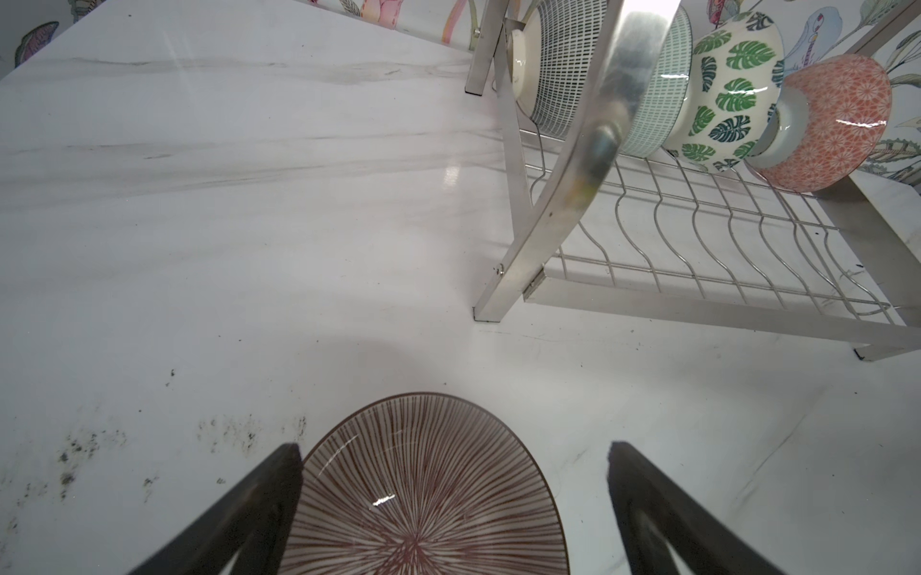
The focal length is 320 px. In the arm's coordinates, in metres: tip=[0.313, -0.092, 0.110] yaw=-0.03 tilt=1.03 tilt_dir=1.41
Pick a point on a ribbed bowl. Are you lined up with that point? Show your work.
Ribbed bowl: pixel (423, 508)
Going straight down, the gripper lands at: (417, 477)
Gap right in the image: about 0.004 m
Gap up in the image: about -0.013 m
Image right, in the arm's axes = (cos(yaw), sin(yaw)) = (cos(-0.03), sin(-0.03)) = (1.000, -0.030)
Image up, in the arm's axes = (-sin(yaw), cos(yaw)) = (0.030, 1.000)
Move = gap right * image right + gap up * image up = 0.004 * (1.000, -0.030) + (-0.013) * (0.030, 1.000) = (0.004, -0.013) m
New position = tip + move = (0.313, -0.092) + (0.004, -0.013) = (0.317, -0.105) m
Distance to move = sqrt(0.004^2 + (-0.013)^2) = 0.014 m
Lined up (within 0.02 m)? 0.014 < 0.02, so yes
